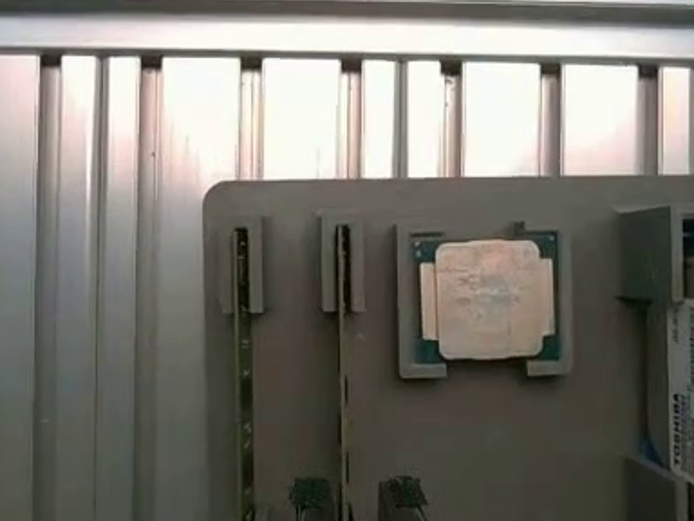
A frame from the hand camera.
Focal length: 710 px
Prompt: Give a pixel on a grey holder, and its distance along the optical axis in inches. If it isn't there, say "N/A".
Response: (544, 449), 11 inches

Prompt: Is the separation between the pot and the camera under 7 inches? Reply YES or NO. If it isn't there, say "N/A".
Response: N/A

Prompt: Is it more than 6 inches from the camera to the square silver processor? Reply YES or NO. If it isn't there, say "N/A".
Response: YES

